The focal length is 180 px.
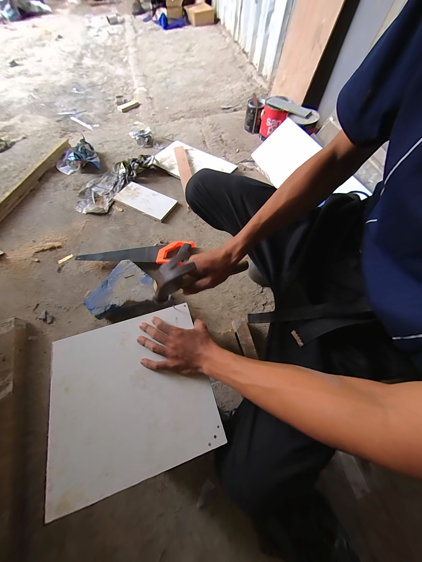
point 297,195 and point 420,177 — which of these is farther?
point 297,195

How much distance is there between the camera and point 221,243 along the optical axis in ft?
2.517

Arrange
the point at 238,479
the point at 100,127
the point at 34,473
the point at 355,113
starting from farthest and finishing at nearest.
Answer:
the point at 100,127 → the point at 34,473 → the point at 238,479 → the point at 355,113

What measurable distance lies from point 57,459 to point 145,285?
16.30 inches

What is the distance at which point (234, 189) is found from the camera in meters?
0.449

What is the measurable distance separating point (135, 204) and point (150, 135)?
0.516m

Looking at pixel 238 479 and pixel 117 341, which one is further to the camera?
pixel 117 341

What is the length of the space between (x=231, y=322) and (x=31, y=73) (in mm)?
2441

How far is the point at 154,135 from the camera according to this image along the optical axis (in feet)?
3.569

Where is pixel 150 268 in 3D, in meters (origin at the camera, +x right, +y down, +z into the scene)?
(-0.229, -0.049, 0.688)

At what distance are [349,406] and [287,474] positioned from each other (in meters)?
0.205

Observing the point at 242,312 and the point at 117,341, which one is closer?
the point at 117,341

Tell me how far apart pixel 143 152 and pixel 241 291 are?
38.30 inches

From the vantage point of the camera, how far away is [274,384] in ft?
0.750

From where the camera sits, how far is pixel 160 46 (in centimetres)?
178.1

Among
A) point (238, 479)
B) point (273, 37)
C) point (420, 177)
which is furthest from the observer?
point (273, 37)

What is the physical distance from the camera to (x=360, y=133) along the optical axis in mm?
249

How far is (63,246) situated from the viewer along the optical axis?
0.750 m

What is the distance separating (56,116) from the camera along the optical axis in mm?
1239

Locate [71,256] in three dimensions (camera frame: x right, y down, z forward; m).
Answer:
(-0.556, -0.097, 0.730)

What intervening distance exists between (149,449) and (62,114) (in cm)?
193.1

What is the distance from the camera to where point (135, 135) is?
1.023m

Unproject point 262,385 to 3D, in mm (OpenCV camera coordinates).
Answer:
(67, 137, 240)
